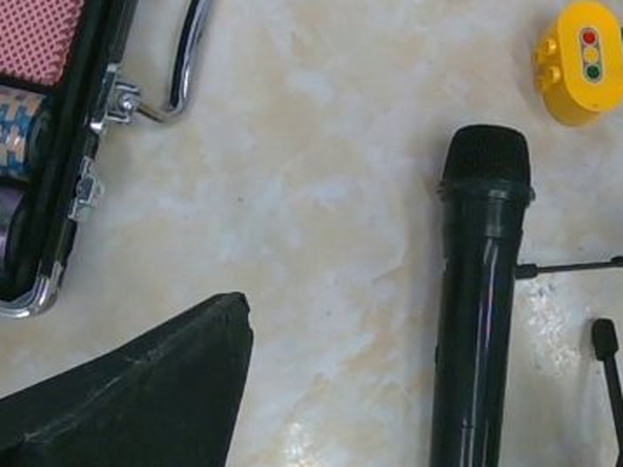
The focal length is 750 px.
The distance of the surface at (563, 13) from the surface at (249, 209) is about 19.8 centimetres.
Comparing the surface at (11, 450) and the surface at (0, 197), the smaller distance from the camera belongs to the surface at (11, 450).
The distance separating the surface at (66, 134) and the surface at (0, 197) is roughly 3.8 centimetres.
